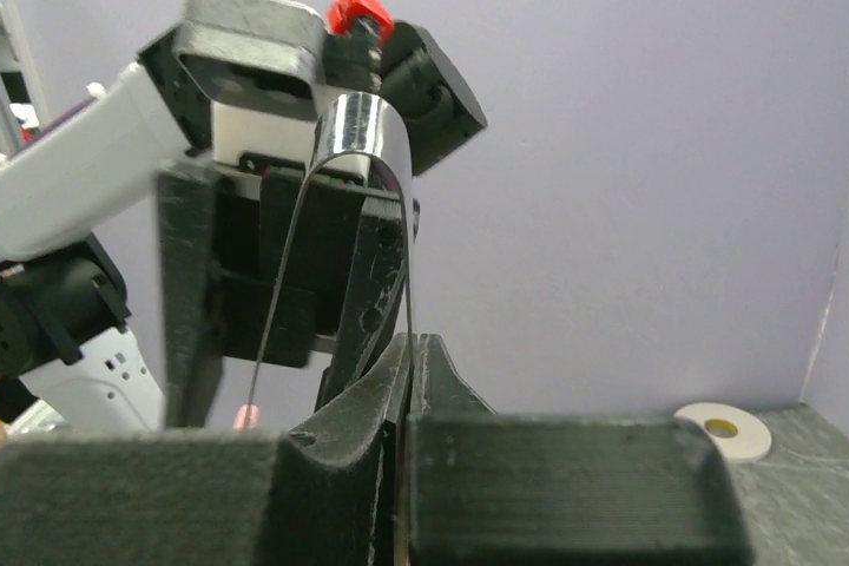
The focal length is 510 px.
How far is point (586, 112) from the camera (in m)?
0.617
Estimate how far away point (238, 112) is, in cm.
19.1
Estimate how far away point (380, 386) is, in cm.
10.4
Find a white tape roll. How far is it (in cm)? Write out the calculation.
Position in the image: (737, 430)
Endpoints: (699, 403), (763, 457)
Apparent size = sqrt((763 - 699)^2 + (457 - 403)^2) = 84 px
Actual size: about 11.2 cm
Depth = focal length * actual size / apparent size = 510 * 11.2 / 84 = 68.0 cm
